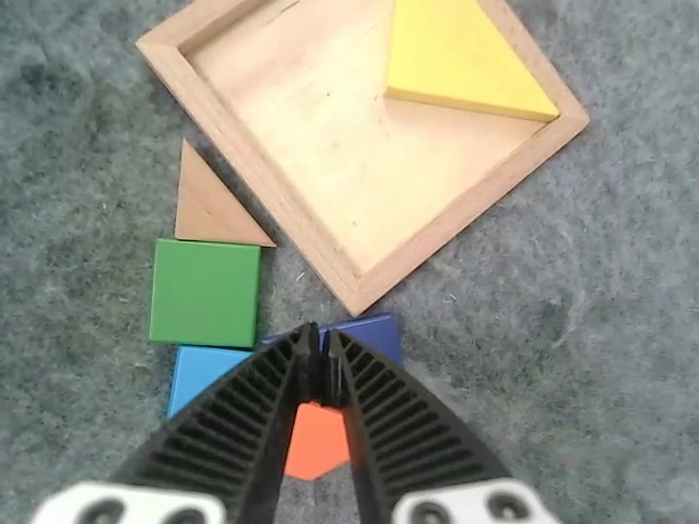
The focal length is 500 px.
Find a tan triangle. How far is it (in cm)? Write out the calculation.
Position in the image: (212, 204)
Opposite edges: (176, 238), (231, 191)
Span in pixels = sqrt((231 - 176)^2 + (238 - 191)^2) = 72 px
Physical span: about 2.6 cm
Depth = focal length * physical span / span in pixels = 500 * 2.6 / 72 = 18.1 cm
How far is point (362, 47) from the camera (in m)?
0.20
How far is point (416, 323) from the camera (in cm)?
19.9
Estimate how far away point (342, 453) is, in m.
0.18
